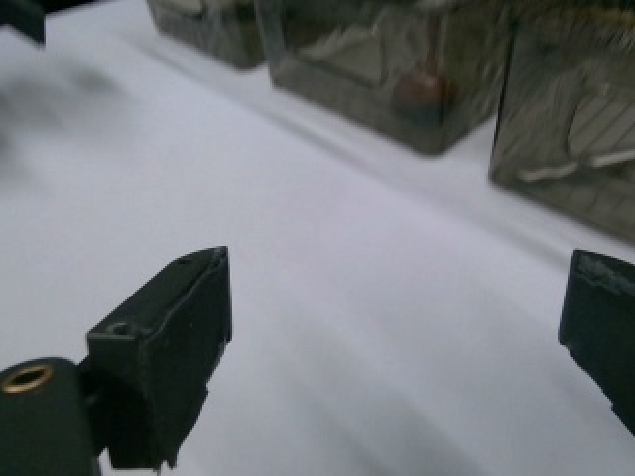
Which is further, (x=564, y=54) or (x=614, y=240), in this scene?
(x=614, y=240)

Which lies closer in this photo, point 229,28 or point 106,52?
point 229,28

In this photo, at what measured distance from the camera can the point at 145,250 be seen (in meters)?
0.211

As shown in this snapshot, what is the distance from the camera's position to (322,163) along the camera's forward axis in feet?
0.793

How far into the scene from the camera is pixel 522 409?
0.133 m

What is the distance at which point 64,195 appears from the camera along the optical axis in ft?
0.828

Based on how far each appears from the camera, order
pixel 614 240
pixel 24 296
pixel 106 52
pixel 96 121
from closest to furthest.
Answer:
1. pixel 614 240
2. pixel 24 296
3. pixel 96 121
4. pixel 106 52

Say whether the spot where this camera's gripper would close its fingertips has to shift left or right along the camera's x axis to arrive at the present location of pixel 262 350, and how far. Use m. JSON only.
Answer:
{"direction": "left", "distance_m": 0.038}

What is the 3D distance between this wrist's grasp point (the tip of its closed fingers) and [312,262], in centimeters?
8.2

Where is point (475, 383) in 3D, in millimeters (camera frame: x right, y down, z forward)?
(53, 49, 142)

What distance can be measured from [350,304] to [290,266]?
1.33 inches

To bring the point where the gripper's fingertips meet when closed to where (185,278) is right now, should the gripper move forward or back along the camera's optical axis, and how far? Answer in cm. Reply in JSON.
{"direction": "back", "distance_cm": 3.3}

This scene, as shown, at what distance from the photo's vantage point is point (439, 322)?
161 mm

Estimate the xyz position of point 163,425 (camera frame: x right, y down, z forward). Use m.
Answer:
(-0.023, 0.029, 0.068)

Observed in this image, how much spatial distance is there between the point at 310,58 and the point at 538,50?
0.460 feet

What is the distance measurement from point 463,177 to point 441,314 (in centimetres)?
8.6

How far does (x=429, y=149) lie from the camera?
22.8 centimetres

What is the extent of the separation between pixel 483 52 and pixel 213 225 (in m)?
0.162

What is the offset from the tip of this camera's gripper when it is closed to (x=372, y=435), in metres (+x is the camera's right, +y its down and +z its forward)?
(-0.001, 0.056, 0.024)

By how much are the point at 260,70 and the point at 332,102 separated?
0.098 metres

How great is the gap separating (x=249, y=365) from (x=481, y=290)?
0.094m

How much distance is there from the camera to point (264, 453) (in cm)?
13.7

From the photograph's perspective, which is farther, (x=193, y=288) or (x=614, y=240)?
(x=614, y=240)

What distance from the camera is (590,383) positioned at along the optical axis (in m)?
0.135

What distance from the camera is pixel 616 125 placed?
231 mm

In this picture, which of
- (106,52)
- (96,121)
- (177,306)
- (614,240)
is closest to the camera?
(177,306)

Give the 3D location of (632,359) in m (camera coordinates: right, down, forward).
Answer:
(0.054, 0.021, 0.070)
